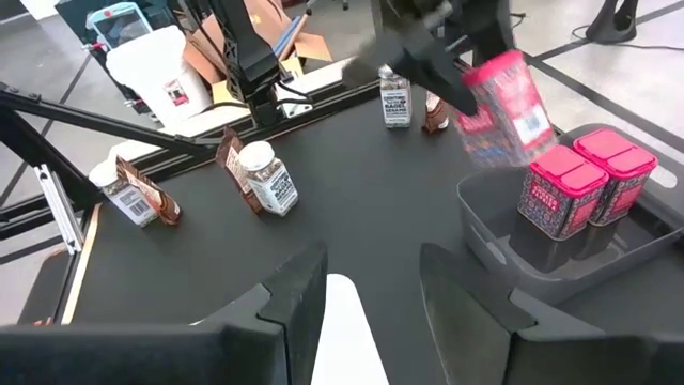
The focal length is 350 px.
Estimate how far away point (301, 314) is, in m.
0.07
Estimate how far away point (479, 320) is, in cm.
7.0
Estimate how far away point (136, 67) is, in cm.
205.4
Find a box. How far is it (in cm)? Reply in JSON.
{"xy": [627, 162], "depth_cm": 34.0}
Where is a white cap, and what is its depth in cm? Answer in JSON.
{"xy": [258, 154], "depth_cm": 44.8}
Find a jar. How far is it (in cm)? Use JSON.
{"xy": [269, 180], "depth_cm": 45.6}
